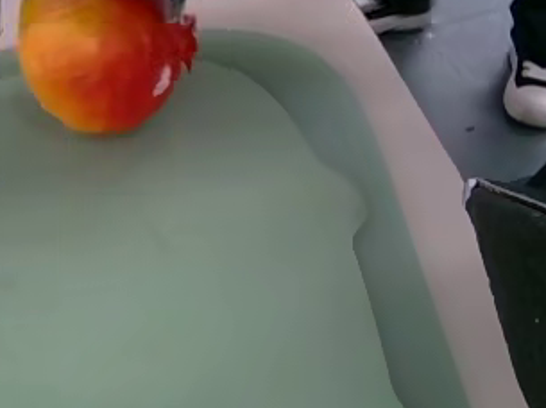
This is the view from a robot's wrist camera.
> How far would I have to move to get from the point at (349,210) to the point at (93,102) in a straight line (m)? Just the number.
0.105
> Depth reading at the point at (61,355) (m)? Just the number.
0.227
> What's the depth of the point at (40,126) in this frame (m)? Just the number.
0.288
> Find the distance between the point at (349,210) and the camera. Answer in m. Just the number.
0.270
